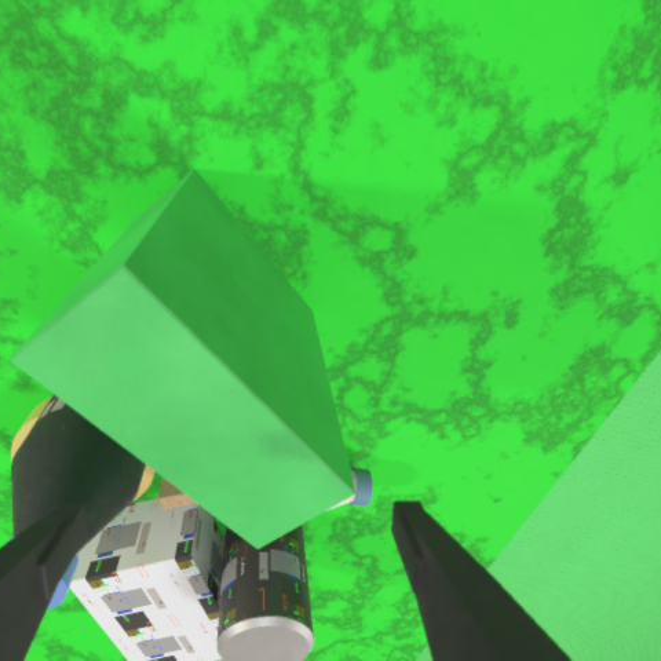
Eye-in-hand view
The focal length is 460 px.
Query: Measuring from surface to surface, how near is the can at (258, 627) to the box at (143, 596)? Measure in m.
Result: 0.004
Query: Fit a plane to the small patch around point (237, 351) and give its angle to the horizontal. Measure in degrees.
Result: 90
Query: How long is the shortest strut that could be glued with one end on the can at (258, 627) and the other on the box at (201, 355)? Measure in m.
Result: 0.163
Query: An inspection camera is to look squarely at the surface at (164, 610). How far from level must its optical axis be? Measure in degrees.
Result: 90
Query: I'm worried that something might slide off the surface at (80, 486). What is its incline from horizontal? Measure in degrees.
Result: 65
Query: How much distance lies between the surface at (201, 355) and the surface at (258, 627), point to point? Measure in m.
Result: 0.274
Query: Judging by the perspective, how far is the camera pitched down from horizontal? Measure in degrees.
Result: 60
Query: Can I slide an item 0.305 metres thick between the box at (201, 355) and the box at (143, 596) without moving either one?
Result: no
